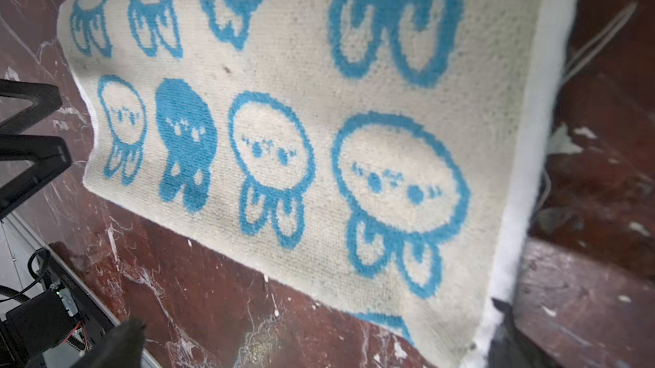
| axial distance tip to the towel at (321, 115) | 0.054 m |
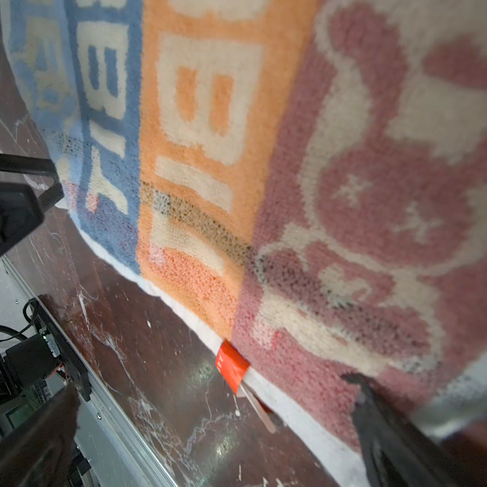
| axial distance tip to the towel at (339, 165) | 0.012 m |
